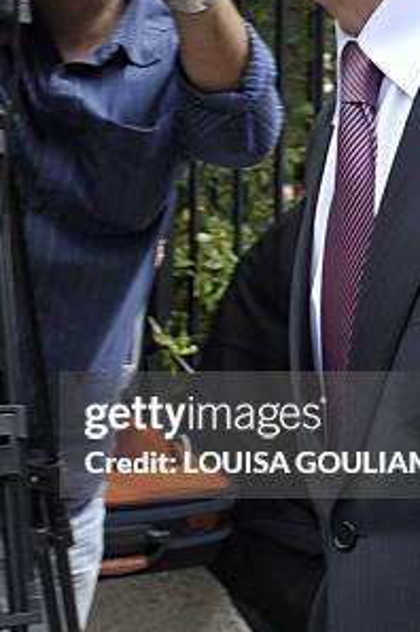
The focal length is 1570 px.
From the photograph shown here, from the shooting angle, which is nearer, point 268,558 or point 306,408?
point 306,408

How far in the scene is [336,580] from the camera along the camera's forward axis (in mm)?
1588

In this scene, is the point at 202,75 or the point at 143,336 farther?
the point at 143,336

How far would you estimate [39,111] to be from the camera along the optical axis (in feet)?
7.31

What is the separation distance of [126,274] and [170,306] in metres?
1.12

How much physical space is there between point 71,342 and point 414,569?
0.90m

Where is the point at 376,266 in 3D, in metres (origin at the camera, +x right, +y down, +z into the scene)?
(0.16, -0.05, 1.53)

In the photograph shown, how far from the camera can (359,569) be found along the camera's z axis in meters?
1.55

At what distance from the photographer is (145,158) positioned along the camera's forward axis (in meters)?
2.25

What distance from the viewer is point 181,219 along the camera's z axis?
141 inches

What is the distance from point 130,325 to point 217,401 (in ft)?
2.23

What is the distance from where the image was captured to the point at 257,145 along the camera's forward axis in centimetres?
230

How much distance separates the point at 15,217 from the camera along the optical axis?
2.03 m

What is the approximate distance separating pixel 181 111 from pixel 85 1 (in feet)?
0.69

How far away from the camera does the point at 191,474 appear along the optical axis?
2.89 meters

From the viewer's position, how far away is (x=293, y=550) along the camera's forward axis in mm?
2927

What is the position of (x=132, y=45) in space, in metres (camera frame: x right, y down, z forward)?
(-0.11, -0.40, 2.28)

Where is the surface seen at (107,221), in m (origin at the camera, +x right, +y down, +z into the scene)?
(-0.15, -0.14, 2.25)

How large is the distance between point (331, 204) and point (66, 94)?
1.95ft

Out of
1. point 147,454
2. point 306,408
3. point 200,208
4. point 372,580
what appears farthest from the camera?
point 200,208

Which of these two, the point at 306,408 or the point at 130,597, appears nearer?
the point at 306,408

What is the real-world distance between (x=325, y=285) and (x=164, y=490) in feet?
3.86

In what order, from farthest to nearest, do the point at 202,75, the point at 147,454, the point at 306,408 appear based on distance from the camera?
the point at 147,454 → the point at 202,75 → the point at 306,408
